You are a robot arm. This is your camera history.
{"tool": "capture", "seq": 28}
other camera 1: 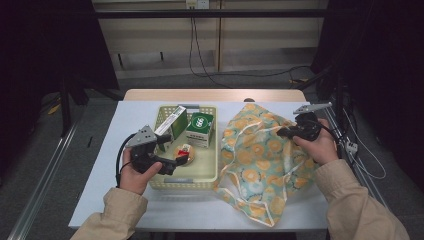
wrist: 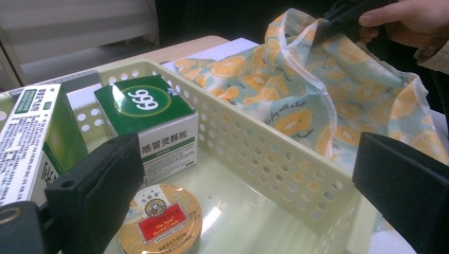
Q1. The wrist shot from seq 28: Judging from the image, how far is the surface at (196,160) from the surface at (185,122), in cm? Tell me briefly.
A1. Straight line: 6.6 cm.

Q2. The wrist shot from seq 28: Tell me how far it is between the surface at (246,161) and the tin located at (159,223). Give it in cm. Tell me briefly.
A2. About 10.6 cm apart.

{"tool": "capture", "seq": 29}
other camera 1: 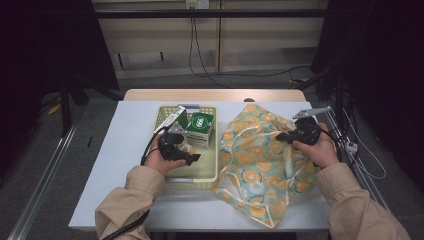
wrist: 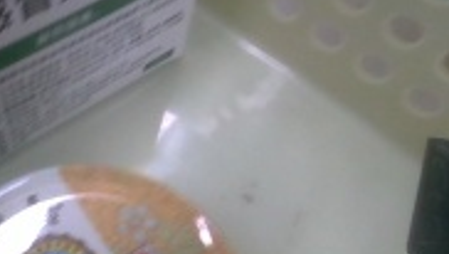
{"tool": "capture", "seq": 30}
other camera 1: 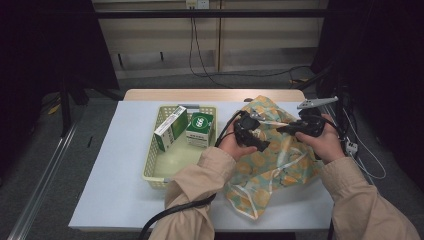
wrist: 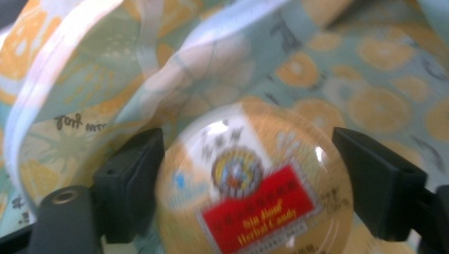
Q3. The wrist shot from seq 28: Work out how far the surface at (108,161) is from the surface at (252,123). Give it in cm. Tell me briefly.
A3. Close to 16.4 cm.

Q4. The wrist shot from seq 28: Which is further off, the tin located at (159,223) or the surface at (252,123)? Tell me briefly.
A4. The surface at (252,123), it's more distant.

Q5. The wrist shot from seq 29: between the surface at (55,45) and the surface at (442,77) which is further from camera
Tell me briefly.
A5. Farther: the surface at (442,77)

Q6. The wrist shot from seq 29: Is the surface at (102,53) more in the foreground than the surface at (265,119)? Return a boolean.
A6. True

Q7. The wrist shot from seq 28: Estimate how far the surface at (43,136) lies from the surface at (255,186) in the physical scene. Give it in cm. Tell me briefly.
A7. About 19.7 cm apart.

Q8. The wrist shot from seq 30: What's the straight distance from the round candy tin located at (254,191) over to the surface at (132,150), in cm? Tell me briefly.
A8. roughly 4.1 cm

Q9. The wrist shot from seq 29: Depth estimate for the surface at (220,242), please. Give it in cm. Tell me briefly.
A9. Close to 11.7 cm.

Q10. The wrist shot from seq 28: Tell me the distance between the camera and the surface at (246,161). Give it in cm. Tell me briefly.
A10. Depth: 24.9 cm.

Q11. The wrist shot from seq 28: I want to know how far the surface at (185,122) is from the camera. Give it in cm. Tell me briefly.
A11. 22.2 cm or so.

